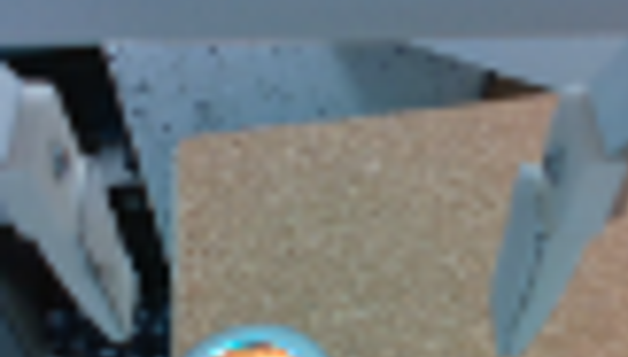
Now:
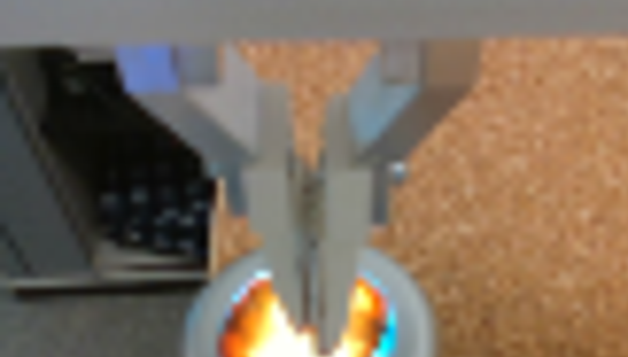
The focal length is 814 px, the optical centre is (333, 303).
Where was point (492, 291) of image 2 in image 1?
[381, 355]
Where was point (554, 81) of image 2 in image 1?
[419, 202]
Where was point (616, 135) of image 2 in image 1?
[464, 238]
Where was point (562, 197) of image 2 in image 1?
[428, 285]
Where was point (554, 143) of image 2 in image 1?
[421, 247]
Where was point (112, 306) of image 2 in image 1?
out of view
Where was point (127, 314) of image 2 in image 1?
out of view
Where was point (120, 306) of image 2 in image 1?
out of view
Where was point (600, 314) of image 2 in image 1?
out of view
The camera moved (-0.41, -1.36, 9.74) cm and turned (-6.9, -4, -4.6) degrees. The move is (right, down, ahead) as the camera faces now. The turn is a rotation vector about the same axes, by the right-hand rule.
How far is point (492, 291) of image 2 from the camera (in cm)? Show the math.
Match in image 1: (381, 355)
Lens distortion: small
Corrected for the turn = (381, 355) rotated by (6.9, 4, 4.6) degrees = (438, 263)
Parallax in x = 438 - 492 = -54 px
Pixels from centre = 438 - 333 = 105 px
Depth = (focal length * move right - pixels from centre * move ahead) / parallax = (814 * (-0.41) - 105 * 9.74) / (-54) = (-333.74 - 1022.7) / (-54) = -1356.44 / (-54) = 25.1 cm
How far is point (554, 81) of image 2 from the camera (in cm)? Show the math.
Match in image 1: (419, 202)
Lens distortion: small
Corrected for the turn = (419, 202) rotated by (6.9, 4, 4.6) degrees = (492, 109)
Parallax in x = 492 - 554 = -62 px
Pixels from centre = 492 - 333 = 159 px
Depth = (focal length * move right - pixels from centre * move ahead) / parallax = (814 * (-0.41) - 159 * 9.74) / (-62) = (-333.74 - 1548.66) / (-62) = -1882.4 / (-62) = 30.4 cm
